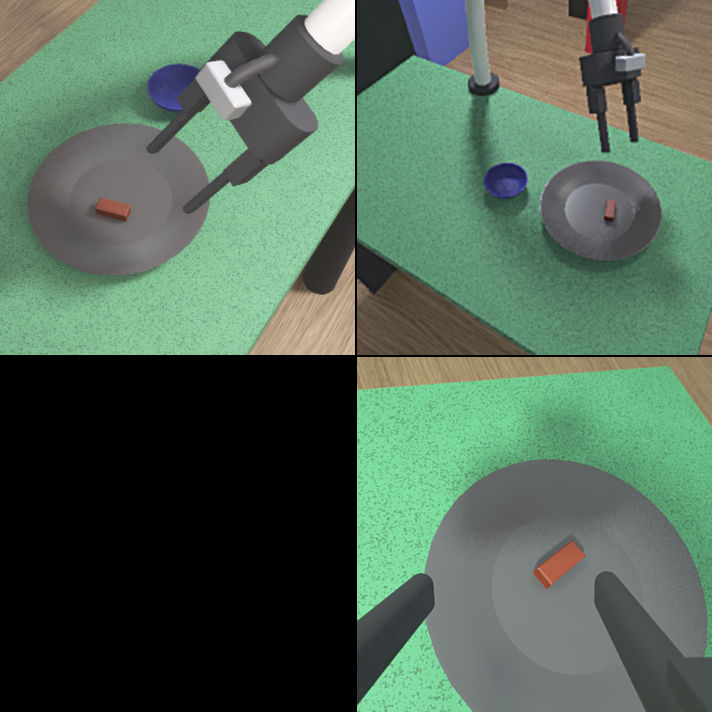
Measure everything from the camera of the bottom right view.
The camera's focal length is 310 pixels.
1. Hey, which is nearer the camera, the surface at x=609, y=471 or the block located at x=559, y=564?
The block located at x=559, y=564
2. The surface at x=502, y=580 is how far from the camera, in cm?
26.2 cm
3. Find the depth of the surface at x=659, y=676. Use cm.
7.1 cm
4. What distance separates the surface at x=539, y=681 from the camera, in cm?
23.4 cm
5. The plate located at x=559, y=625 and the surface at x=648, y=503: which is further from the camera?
The surface at x=648, y=503
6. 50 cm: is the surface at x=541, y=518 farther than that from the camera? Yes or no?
No
